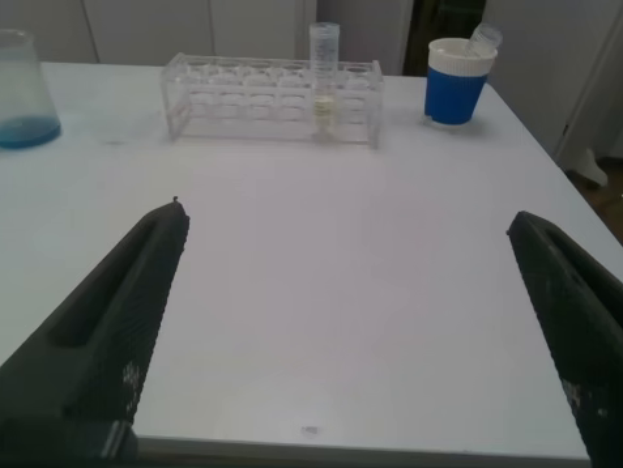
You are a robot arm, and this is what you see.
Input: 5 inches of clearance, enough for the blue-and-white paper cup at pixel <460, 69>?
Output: yes
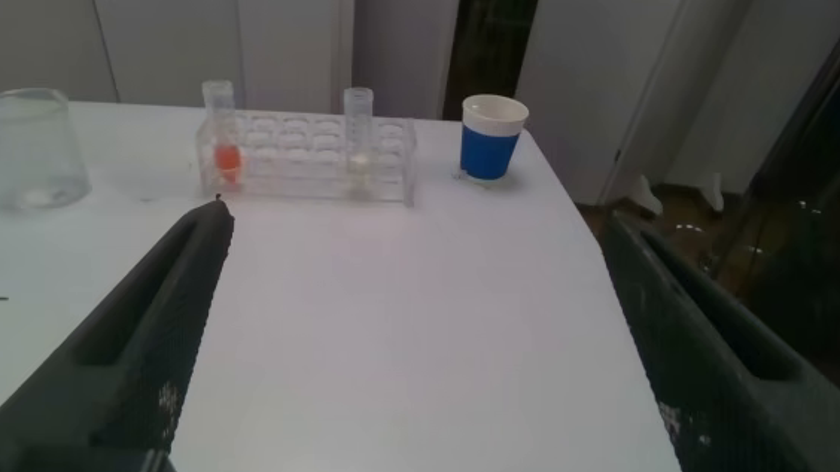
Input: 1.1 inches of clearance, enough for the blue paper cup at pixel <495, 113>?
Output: no
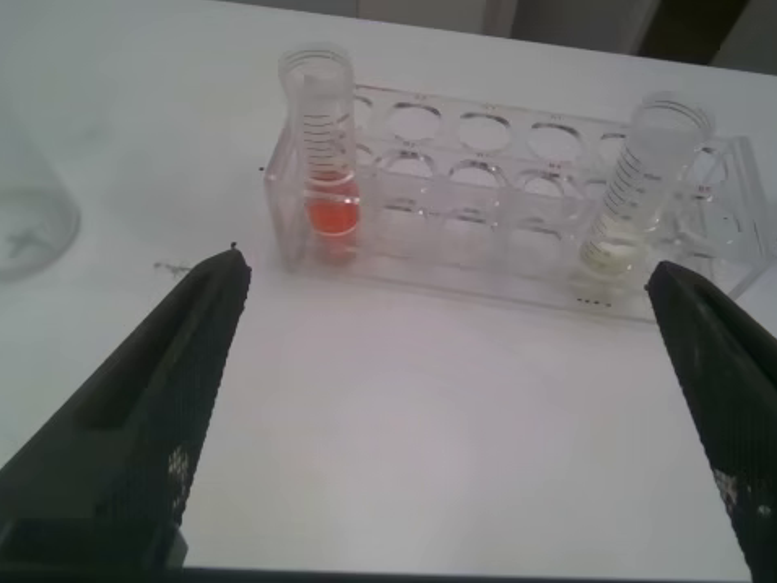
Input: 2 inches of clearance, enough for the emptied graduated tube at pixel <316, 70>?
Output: yes
